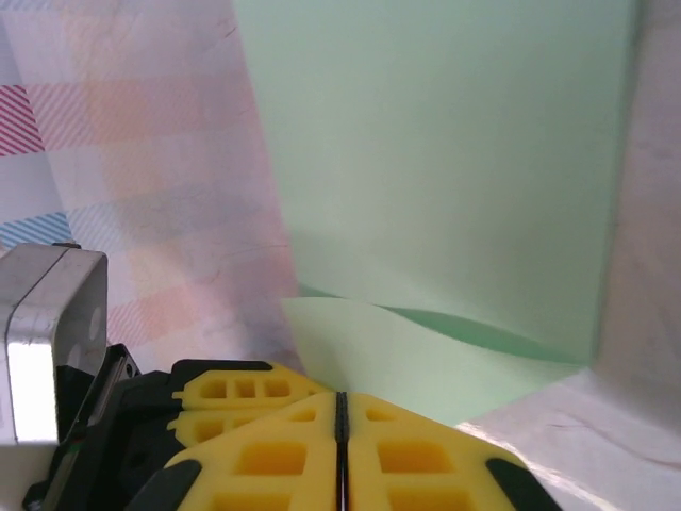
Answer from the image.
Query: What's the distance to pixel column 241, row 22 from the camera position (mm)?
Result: Roughly 143 millimeters.
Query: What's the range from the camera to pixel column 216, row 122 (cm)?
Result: It's 17.7 centimeters away.
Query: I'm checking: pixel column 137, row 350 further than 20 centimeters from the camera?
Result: Yes
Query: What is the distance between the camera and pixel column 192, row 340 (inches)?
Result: 11.7 inches from the camera.
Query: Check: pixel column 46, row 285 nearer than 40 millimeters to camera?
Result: No
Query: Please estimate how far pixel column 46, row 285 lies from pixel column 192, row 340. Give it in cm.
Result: Around 19.9 centimeters, point to point.
